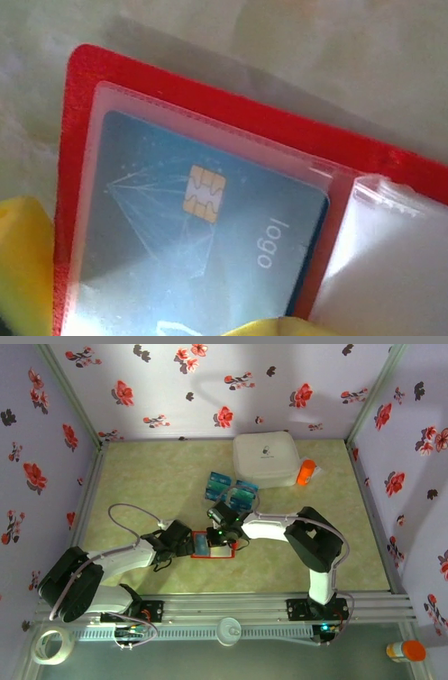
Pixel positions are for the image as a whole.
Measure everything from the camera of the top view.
How far from the camera would you say the red holder at (447, 180) is?
roughly 7.3 centimeters
What's the distance to point (349, 317) from the camera position?
roughly 8.4 centimeters
Determine whether the blue card at (206, 248) is located at a distance greater than 5 centimeters from the camera. Return a boolean.
true
Depth of point (61, 240) from the viewer?
roughly 11.8 centimeters
Depth ordering question: point (282, 162) in front of point (82, 50) relative to the camera? Return a boolean.
true
If I'm looking through this camera, how far away is point (192, 285)?
roughly 9.8 centimeters
Is point (153, 16) nearer than 5 centimeters to the camera or not? Return a boolean.
false
